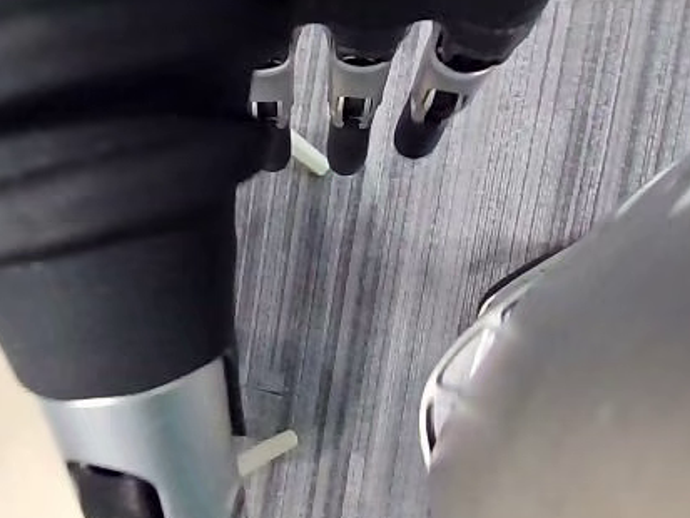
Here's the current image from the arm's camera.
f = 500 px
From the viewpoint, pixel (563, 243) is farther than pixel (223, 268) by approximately 491 millimeters.
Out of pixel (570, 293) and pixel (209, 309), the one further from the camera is pixel (570, 293).
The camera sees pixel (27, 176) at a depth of 49 millimeters.
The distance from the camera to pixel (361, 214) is 605 millimeters.
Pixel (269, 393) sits 614 millimeters from the camera.
